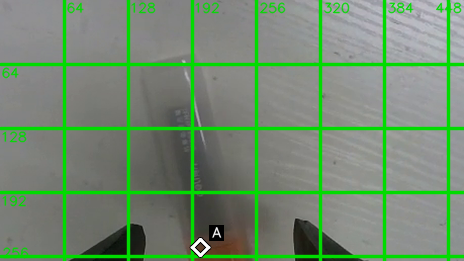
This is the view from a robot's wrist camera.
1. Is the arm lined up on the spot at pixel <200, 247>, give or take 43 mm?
Yep.
